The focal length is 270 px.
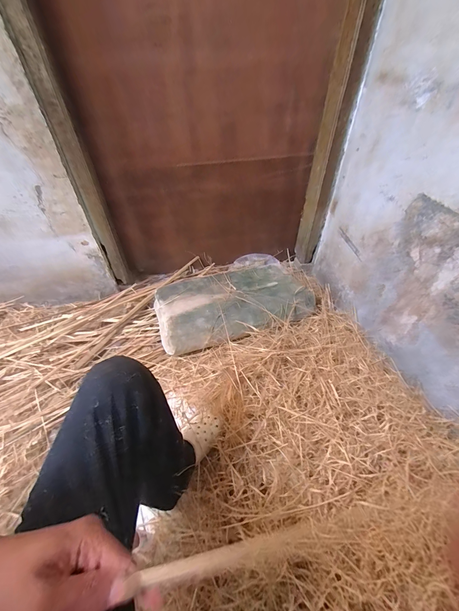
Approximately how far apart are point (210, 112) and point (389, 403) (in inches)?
41.38

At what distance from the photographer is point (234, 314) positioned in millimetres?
989

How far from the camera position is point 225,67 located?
0.83 metres

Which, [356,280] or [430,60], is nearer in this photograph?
[430,60]

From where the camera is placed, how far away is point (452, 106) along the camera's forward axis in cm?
56.0

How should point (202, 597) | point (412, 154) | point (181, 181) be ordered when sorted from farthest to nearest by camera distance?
point (181, 181) → point (412, 154) → point (202, 597)

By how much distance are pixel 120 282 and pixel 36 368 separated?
0.46 meters

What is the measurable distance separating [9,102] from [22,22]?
178 mm

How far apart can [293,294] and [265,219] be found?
38.8cm

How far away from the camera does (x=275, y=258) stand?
1.35 meters

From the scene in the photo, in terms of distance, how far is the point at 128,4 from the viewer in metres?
0.70

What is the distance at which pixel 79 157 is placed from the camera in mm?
916

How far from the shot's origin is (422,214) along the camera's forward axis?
66.6 centimetres

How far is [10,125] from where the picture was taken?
29.58 inches

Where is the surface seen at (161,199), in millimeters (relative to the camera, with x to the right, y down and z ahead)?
(-288, -449, 1144)

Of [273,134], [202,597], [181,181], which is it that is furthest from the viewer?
[181,181]

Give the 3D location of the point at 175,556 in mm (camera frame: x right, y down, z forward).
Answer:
(-127, 591, 639)

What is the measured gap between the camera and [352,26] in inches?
30.23

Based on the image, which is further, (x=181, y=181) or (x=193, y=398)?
(x=181, y=181)

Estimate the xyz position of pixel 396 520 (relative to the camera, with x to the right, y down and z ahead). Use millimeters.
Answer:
(302, 389, 491)

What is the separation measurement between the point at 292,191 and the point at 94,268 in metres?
0.88

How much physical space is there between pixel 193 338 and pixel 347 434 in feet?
1.80

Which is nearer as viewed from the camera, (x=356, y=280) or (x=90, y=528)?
(x=90, y=528)
